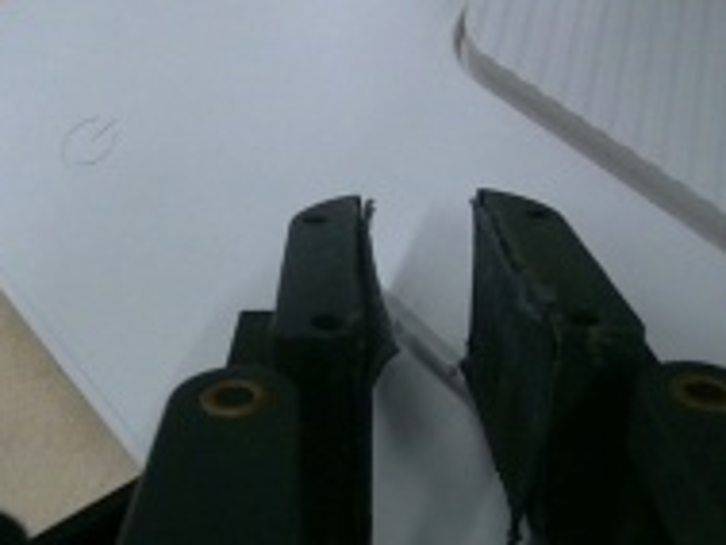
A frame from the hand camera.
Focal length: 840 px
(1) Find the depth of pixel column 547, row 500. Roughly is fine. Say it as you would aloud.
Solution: Eight centimetres.
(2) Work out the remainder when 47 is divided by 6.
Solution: The remainder is 5.
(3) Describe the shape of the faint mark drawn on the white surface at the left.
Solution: It is roughly a circle with a short slanted line running from inside it out past its edge.
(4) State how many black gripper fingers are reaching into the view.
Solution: There are two black gripper fingers.
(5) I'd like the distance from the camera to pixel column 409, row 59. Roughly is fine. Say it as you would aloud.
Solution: Fourteen centimetres.
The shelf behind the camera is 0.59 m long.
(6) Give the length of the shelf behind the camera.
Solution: The shelf is 0.59 m long.
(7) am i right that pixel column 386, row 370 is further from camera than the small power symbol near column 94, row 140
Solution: Nope.
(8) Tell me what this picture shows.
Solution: Two worn black gripper fingers are held open over a white, paper-like surface with a faint round mark on it, with a pale lined object at the upper right and a patch of tan surface at the lower left.
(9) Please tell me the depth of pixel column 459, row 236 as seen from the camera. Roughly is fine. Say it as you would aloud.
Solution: Twelve centimetres.
